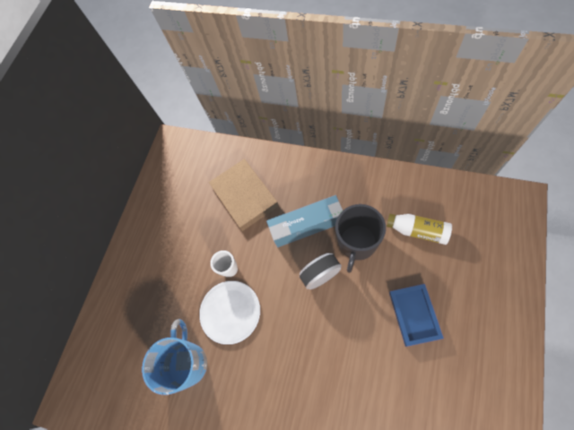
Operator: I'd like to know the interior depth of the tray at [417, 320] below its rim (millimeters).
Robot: 12 millimetres.
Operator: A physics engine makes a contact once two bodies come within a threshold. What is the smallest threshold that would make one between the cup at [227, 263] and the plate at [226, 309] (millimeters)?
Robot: 11 millimetres.
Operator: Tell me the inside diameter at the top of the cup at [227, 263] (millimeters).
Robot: 42 millimetres.
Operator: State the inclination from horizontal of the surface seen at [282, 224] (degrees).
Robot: 0 degrees.
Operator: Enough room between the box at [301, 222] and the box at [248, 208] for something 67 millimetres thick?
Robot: Nope.
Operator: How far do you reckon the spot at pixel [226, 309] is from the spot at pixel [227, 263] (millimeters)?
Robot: 100 millimetres.
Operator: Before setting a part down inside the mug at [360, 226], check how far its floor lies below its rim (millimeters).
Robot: 97 millimetres.
